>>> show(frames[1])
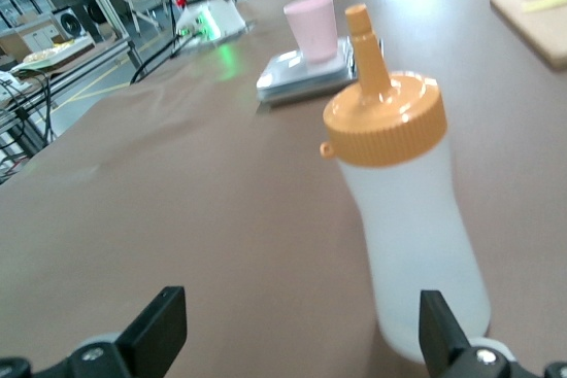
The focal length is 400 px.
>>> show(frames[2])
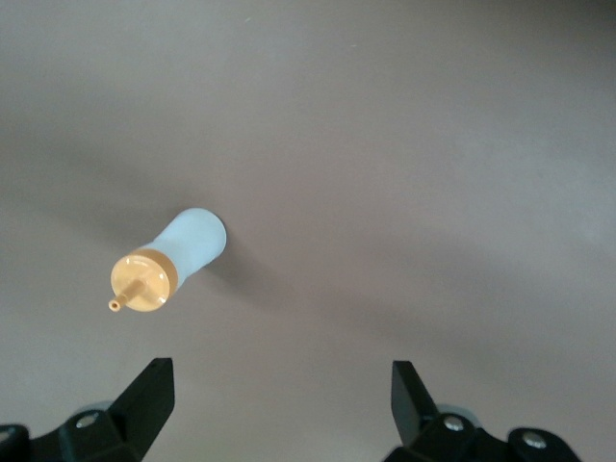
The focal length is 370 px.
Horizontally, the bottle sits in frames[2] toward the left.
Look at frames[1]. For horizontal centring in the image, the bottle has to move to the left.
